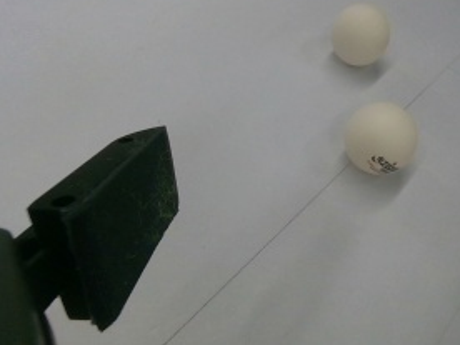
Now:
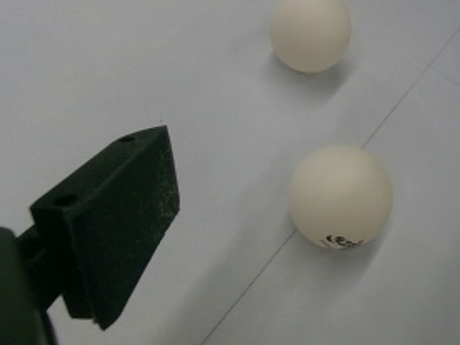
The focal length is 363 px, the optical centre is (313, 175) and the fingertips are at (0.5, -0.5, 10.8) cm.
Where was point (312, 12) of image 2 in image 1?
[361, 21]
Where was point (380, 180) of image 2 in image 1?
[410, 127]
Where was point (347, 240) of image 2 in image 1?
[385, 160]
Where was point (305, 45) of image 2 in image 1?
[357, 43]
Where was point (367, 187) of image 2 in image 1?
[401, 127]
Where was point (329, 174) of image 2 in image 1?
[375, 117]
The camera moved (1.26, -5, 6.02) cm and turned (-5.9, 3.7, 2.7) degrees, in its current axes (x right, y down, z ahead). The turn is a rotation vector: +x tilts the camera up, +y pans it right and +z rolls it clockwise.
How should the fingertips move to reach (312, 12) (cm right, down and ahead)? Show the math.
Match in image 1: (361, 21)
Lens distortion: small
Without the rotation = (361, 21) rotated by (5.9, -3.7, -2.7) degrees = (331, -26)
Disparity in y = -26 - 12 = -38 px
Pixels from centre = -26 - 175 = -201 px
Depth = (focal length · move down - pixels from centre · move ahead) / disparity = (363 · (-5) - (-201) · 6.02) / (-38) = (-1815 - (-1210.02)) / (-38) = -604.98 / (-38) = 15.9 cm
Right of the camera = (x - centre x) · depth / focal length = (312 - 313) · 15.9 / 363 = 0.0 cm
Down from the camera = (y - centre y) · depth / focal length = (12 - 175) · 15.9 / 363 = -7.1 cm
From the fingertips = (right, down, depth) - fingertips = (0.0, -7.1, 15.9) - (0.5, -0.5, 10.8) = (-0.5, -6.6, 5.1) cm
Between the fingers? no
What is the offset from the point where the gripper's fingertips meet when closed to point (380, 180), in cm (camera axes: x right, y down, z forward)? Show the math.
Match in image 1: (410, 127)
Lens distortion: small
Without the rotation = (410, 127) rotated by (5.9, -3.7, -2.7) degrees = (384, 85)
Disparity in y = 85 - 180 = -95 px
Pixels from centre = 85 - 175 = -90 px
Depth = (focal length · move down - pixels from centre · move ahead) / disparity = (363 · (-5) - (-90) · 6.02) / (-95) = (-1815 - (-541.8)) / (-95) = -1273.2 / (-95) = 13.4 cm
Right of the camera = (x - centre x) · depth / focal length = (380 - 313) · 13.4 / 363 = 2.5 cm
Down from the camera = (y - centre y) · depth / focal length = (180 - 175) · 13.4 / 363 = 0.2 cm
From the fingertips = (right, down, depth) - fingertips = (2.5, 0.2, 13.4) - (0.5, -0.5, 10.8) = (2.0, 0.7, 2.6) cm
Between the fingers? no
